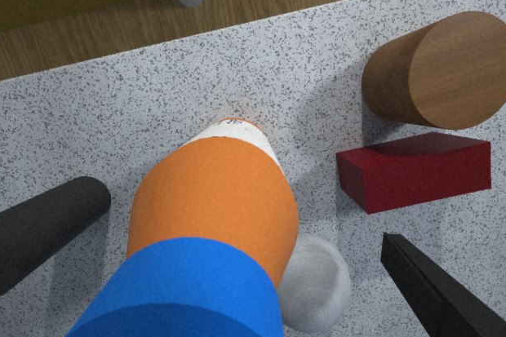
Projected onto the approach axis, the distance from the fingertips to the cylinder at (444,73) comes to 19 millimetres.
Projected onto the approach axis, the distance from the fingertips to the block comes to 23 millimetres.
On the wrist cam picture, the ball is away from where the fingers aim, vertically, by 27 millimetres down.
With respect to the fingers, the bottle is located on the left.
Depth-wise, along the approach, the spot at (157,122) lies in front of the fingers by 58 millimetres.
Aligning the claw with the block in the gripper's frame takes 69 millimetres to the right and 32 millimetres up.
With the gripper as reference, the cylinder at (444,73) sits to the right.
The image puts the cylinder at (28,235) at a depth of 111 millimetres.
